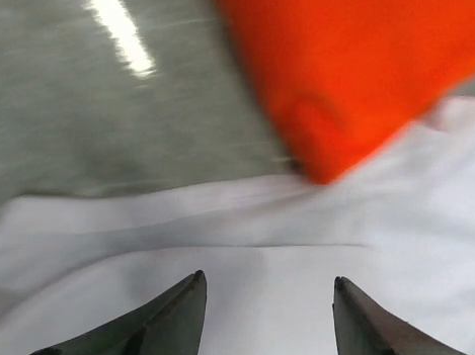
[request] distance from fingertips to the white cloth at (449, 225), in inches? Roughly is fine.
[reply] 7
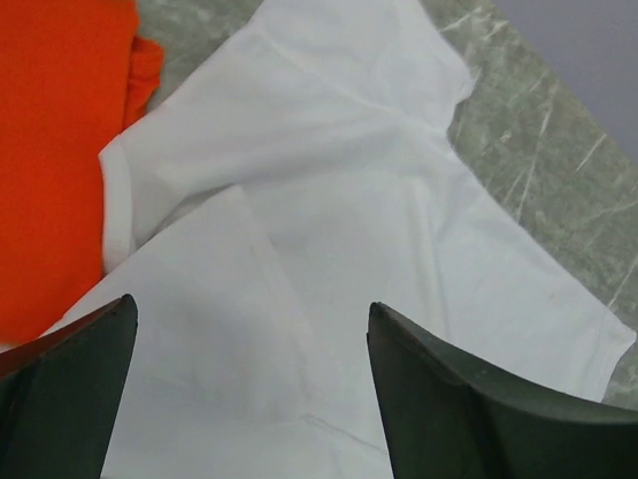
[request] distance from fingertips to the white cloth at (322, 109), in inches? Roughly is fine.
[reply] 9
